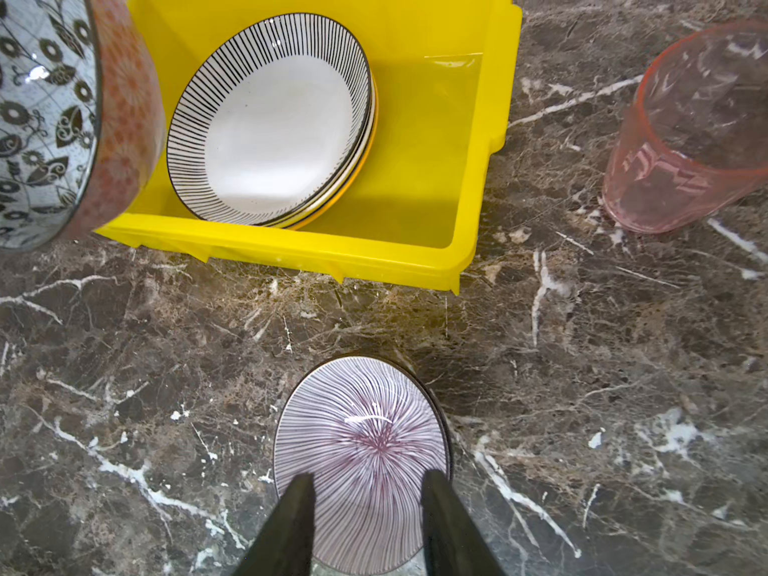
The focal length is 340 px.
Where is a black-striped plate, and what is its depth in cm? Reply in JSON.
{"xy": [273, 111], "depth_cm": 33.6}
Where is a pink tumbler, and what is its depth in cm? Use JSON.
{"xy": [740, 107], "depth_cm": 20.3}
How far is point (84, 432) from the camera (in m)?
0.35
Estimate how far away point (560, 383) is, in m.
0.24
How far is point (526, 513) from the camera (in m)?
0.23
